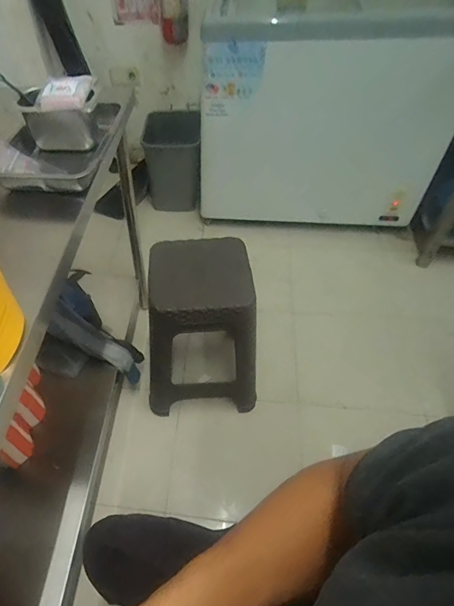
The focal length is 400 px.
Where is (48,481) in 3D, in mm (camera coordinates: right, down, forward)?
(-505, 509, 1044)

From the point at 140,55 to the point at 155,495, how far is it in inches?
68.54

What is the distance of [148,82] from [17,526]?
6.009 feet

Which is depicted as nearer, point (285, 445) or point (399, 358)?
point (285, 445)

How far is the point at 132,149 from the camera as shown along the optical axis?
2.120m

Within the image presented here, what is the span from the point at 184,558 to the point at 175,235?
1.489m

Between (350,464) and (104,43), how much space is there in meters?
1.946

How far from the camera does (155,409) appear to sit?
51.01 inches

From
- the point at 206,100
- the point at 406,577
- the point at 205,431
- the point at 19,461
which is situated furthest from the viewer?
the point at 206,100

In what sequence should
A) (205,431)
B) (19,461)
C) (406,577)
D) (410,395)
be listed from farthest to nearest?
(410,395) → (205,431) → (19,461) → (406,577)

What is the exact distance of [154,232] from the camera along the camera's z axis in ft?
6.182

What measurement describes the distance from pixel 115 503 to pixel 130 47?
1.784 metres

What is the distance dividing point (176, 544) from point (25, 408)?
2.147 feet

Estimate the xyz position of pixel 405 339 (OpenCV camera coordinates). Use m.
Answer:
(0.633, 0.141, 1.567)

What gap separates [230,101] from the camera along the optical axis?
1443mm

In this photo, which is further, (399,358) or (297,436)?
(399,358)

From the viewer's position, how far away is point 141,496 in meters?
1.117

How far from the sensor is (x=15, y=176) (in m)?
0.694

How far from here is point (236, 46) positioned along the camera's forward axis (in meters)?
1.264

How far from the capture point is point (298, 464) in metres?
1.290

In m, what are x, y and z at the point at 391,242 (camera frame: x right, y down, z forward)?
(0.718, -0.256, 1.968)

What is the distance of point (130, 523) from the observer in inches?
23.92

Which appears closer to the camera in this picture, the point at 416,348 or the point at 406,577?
the point at 406,577
